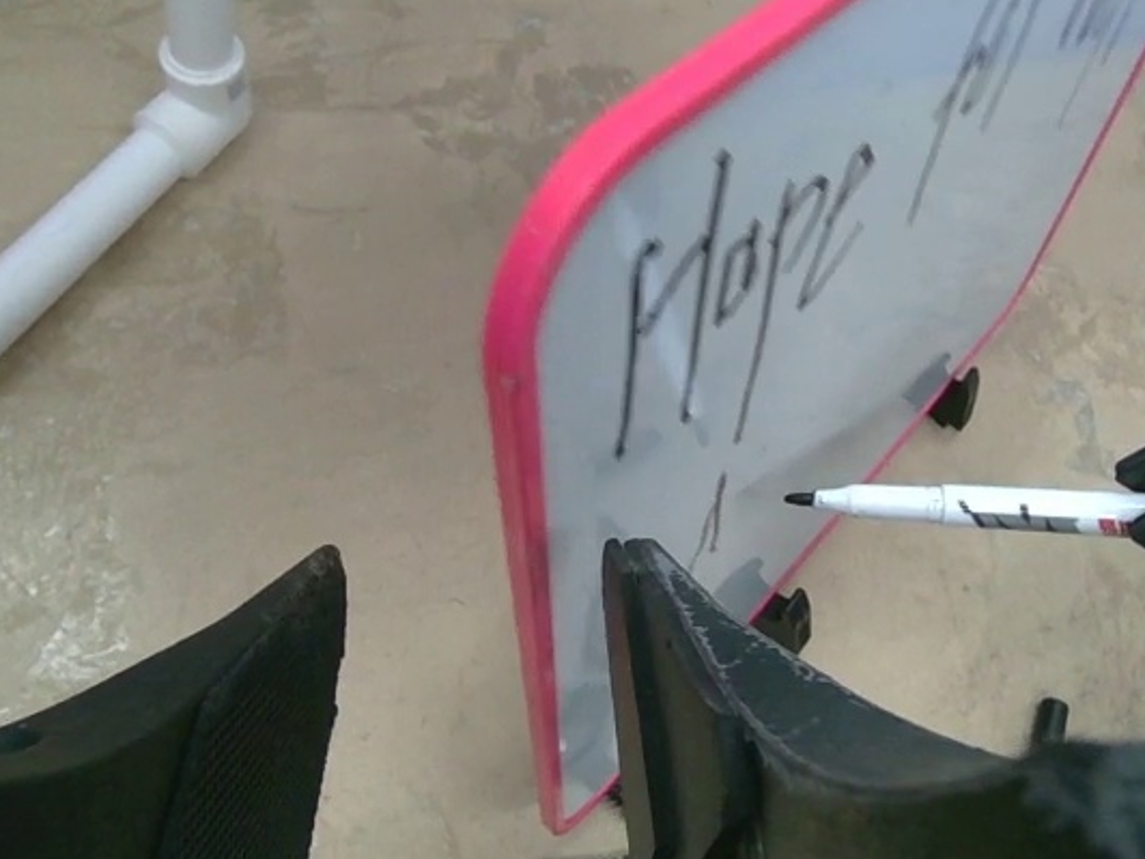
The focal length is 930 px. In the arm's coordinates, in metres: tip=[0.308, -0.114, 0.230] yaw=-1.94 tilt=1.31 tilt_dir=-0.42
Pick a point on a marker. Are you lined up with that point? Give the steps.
Marker: pixel (1036, 511)
Spot straight below the gripper: (389, 723)
Gap right in the image ≈ 0.129 m
Gap up in the image ≈ 0.027 m
Image right, in the arm's axes = (cos(yaw), sin(yaw)) = (cos(-1.94), sin(-1.94)) = (-0.361, -0.933)
Image up, in the arm's axes = (-sin(yaw), cos(yaw)) = (0.933, -0.361)
Move = gap right × image right + gap up × image up = 0.129 × (-0.361, -0.933) + 0.027 × (0.933, -0.361) = (-0.021, -0.130) m
Target = tip + move = (0.308, -0.114) + (-0.021, -0.130) = (0.287, -0.244) m
Length of the move = √((-0.021)² + (-0.130)²) = 0.132 m
Lined up (within 0.02 m)? 0.132 ≥ 0.02, so no
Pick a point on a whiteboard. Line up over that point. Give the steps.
Whiteboard: pixel (782, 233)
Spot straight below the gripper: (389, 723)
Gap right in the image ≈ 0.050 m
Gap up in the image ≈ 0.060 m
Image right, in the arm's axes = (cos(yaw), sin(yaw)) = (cos(-1.94), sin(-1.94)) = (-0.361, -0.933)
Image up, in the arm's axes = (-sin(yaw), cos(yaw)) = (0.933, -0.361)
Move = gap right × image right + gap up × image up = 0.050 × (-0.361, -0.933) + 0.060 × (0.933, -0.361) = (0.038, -0.068) m
Target = tip + move = (0.308, -0.114) + (0.038, -0.068) = (0.346, -0.182) m
Length of the move = √(0.038² + (-0.068)²) = 0.078 m
Already lined up (within 0.02 m)? 0.078 ≥ 0.02, so no
